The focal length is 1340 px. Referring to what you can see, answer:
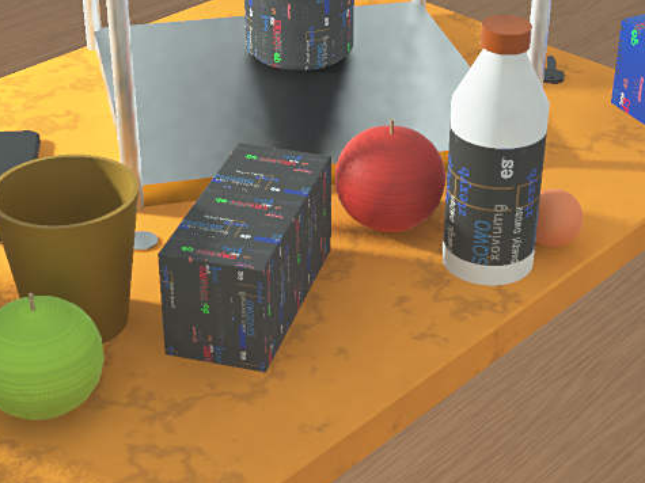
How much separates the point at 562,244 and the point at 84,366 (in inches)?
13.17

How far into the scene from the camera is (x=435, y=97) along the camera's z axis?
3.434 feet

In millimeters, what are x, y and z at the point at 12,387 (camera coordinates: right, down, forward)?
(-162, 76, 711)

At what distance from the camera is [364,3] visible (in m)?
1.25

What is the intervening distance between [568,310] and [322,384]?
1543 millimetres

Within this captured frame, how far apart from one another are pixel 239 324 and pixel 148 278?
0.12 m

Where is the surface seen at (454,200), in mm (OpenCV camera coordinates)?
(83, -26, 842)

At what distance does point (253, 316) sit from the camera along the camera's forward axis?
29.99 inches

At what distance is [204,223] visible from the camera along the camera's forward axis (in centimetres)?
78.4

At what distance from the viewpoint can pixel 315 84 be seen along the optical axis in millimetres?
1063

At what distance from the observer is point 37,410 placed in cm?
72.0

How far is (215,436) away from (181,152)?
292 millimetres

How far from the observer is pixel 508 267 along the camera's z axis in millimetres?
853

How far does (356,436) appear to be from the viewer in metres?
0.75

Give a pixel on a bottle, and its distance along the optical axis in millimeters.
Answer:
(496, 159), 808 millimeters
